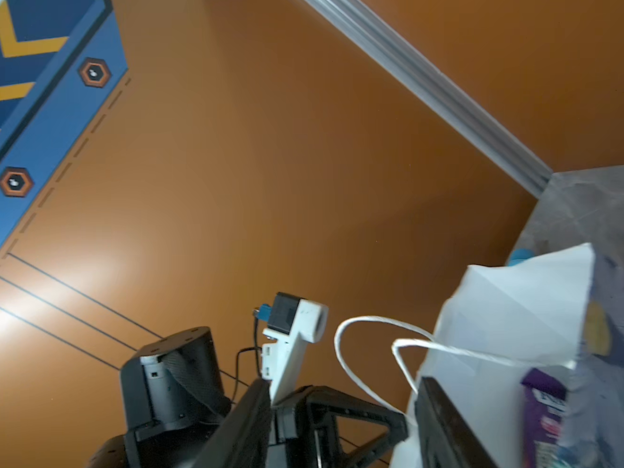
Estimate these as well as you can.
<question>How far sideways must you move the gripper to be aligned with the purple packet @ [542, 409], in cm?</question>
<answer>Right by 18.3 cm</answer>
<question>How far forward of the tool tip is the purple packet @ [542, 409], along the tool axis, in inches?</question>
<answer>4.6 in</answer>
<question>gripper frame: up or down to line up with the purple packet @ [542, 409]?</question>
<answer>Down</answer>
